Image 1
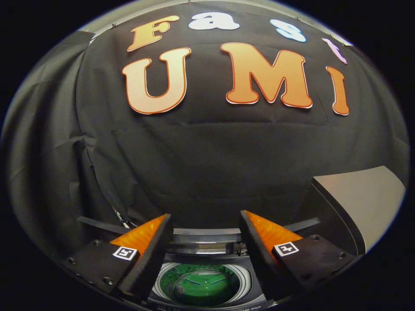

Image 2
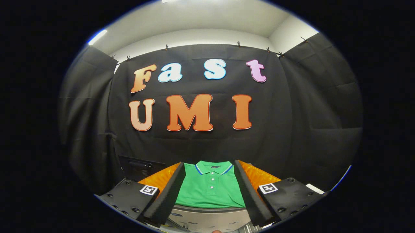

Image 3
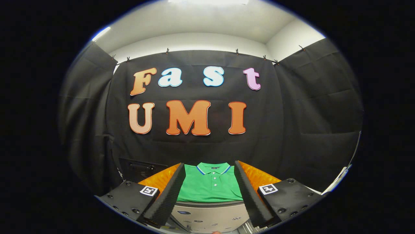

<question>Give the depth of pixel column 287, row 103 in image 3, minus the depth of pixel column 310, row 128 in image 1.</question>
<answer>40.0 centimetres</answer>
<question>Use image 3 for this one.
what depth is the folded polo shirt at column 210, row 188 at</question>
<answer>29.8 centimetres</answer>
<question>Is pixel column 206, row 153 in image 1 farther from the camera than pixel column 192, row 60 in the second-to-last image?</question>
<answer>no</answer>
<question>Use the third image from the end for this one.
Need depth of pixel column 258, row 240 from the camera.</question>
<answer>8.3 centimetres</answer>
